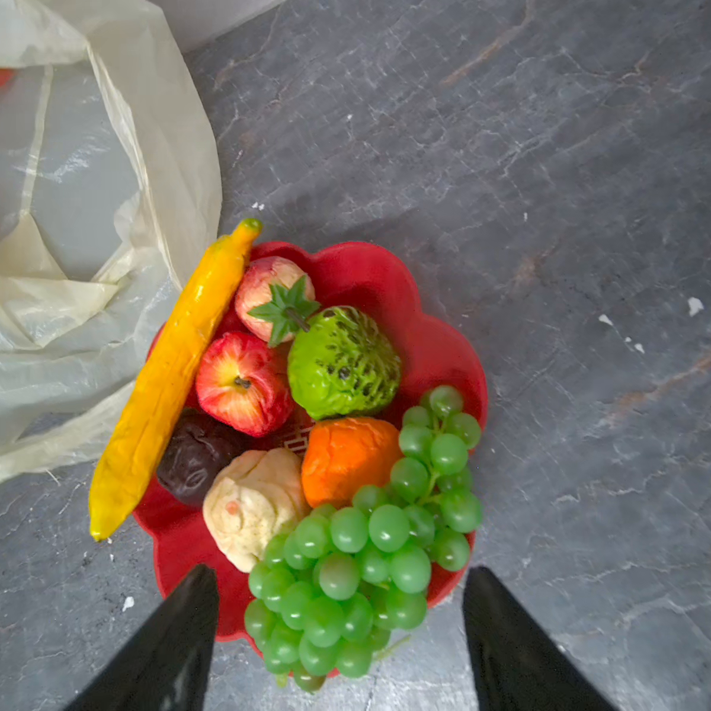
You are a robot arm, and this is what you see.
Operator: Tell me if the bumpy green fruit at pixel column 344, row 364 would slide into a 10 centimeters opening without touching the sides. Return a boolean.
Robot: true
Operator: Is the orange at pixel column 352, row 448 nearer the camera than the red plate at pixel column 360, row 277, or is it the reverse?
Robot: Between the orange at pixel column 352, row 448 and the red plate at pixel column 360, row 277, the lens is nearest to the orange.
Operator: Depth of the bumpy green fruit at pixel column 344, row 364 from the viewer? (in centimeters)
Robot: From the viewpoint of this photo, the bumpy green fruit at pixel column 344, row 364 is 23.2 centimeters away.
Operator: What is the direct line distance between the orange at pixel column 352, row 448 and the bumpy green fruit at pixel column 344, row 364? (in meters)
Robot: The actual distance between the orange at pixel column 352, row 448 and the bumpy green fruit at pixel column 344, row 364 is close to 0.045 meters.
